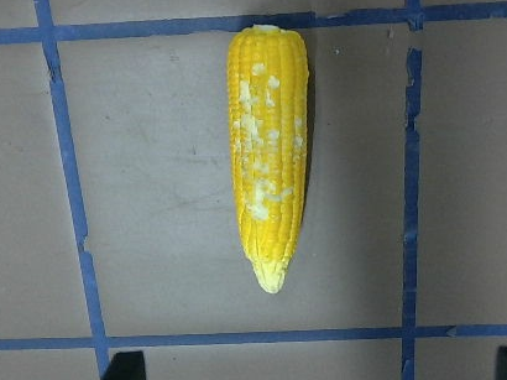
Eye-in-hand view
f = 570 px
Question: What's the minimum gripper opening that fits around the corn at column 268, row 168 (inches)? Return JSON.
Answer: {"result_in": 1.9}

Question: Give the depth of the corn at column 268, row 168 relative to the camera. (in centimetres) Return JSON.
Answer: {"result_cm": 35.6}

